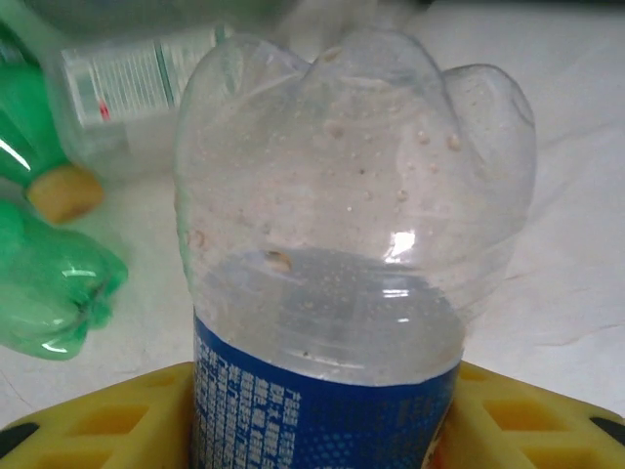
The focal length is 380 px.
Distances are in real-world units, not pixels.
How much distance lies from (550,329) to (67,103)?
0.289 meters

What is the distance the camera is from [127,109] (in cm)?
16.6

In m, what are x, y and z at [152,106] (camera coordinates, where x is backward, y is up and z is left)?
(-0.167, 0.056, 0.067)

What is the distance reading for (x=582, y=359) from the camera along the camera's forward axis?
23.6cm

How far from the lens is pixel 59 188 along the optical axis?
0.181m

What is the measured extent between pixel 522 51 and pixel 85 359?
0.323 m

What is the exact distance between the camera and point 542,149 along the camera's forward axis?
23.5 cm

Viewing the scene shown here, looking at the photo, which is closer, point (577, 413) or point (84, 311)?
point (577, 413)

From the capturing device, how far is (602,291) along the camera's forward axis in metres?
0.237

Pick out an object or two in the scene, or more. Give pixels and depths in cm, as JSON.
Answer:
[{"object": "table", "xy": [586, 195], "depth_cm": 23.6}]

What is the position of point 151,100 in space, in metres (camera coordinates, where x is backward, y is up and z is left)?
(-0.166, 0.059, 0.068)

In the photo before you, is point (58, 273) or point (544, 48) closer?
point (58, 273)

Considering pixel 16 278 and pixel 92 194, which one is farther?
pixel 92 194

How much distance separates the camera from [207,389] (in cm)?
6.3

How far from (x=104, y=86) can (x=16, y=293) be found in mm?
100

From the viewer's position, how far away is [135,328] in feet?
0.734

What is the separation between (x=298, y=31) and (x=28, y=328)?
8.37 inches

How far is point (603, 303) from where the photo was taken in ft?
0.777
